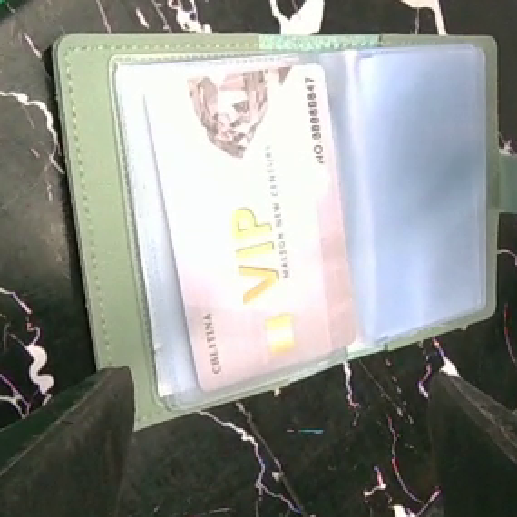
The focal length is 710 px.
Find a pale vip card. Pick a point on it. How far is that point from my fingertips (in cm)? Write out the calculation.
Where the fingertips would meet: at (278, 390), depth ~ 14.9 cm
Pale vip card: at (242, 142), depth ~ 19.7 cm
Forward = object depth - fingertip depth = 19.7 - 14.9 = 4.8 cm
Right of the fingertips ~ -1.1 cm
Down from the fingertips ~ -6.3 cm
Distance = sqrt(forward**2 + right**2 + down**2) = sqrt(4.8**2 + (-1.1)**2 + (-6.3)**2) = 8.0 cm
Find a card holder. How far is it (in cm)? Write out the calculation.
Position in the image: (399, 107)
Opposite edges: (275, 38), (282, 386)
Span in pixels = sqrt((282 - 275)**2 + (386 - 38)**2) = 348 px
Real span ~ 10.3 cm
Distance from the camera = focal length * real span / span in pixels = 710 * 10.3 / 348 = 21.0 cm
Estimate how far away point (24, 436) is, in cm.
10.2
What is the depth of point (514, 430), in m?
0.107
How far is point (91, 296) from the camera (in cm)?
18.3
